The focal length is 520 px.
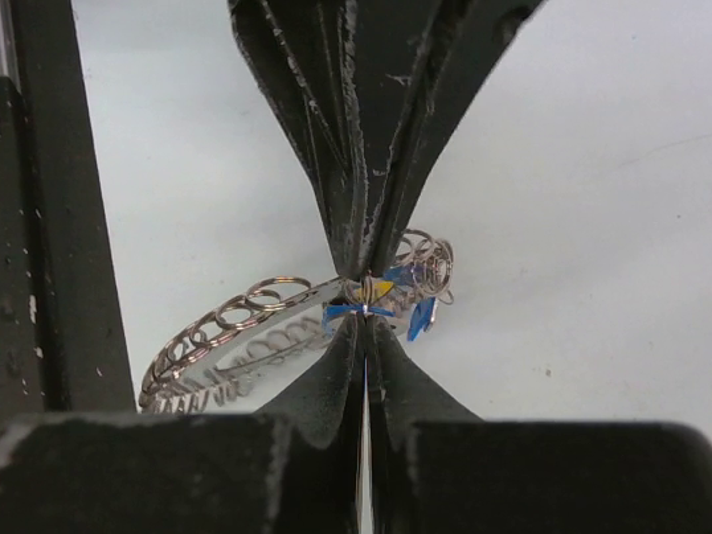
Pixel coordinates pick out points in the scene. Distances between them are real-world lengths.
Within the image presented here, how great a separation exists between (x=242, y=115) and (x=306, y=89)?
0.235m

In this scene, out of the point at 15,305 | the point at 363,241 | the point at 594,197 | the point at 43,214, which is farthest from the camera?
the point at 594,197

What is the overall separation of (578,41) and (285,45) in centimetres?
40.3

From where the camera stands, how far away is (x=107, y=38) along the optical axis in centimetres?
34.6

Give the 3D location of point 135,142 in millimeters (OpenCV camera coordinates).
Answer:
(-139, -79, 328)

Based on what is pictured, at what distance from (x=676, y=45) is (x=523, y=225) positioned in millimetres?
266

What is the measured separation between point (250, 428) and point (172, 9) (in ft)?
1.309

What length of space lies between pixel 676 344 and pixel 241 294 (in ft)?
1.004

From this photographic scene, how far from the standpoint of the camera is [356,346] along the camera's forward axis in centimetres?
11.5

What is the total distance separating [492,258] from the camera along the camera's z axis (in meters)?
0.354

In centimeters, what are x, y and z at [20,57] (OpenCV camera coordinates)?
(-21.7, -13.5, 33.6)

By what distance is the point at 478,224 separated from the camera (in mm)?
360

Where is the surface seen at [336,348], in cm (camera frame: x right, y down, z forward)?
(-0.4, 1.8, 11.5)

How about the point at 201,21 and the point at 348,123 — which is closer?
the point at 348,123

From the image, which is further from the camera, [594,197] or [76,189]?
[594,197]

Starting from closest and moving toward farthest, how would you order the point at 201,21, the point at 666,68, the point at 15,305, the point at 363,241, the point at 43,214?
the point at 363,241 < the point at 15,305 < the point at 43,214 < the point at 201,21 < the point at 666,68

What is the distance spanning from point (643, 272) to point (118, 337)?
0.359 meters

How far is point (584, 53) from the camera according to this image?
0.434m

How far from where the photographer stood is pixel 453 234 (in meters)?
0.353

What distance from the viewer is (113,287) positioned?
0.993ft

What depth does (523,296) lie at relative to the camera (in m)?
0.349

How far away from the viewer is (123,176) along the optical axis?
32.0 cm

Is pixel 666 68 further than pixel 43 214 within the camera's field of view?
Yes
